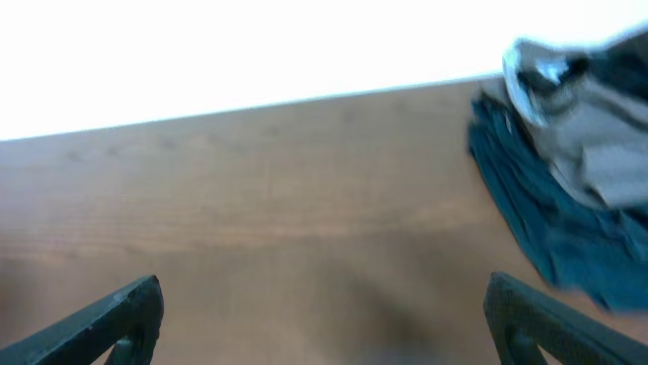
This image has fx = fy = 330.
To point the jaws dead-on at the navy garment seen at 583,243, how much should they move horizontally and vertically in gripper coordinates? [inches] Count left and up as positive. [-9.4, -4.1]
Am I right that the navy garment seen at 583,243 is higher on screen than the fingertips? yes
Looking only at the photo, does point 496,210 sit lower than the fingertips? no
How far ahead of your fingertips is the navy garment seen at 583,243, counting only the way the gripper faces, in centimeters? 17.7
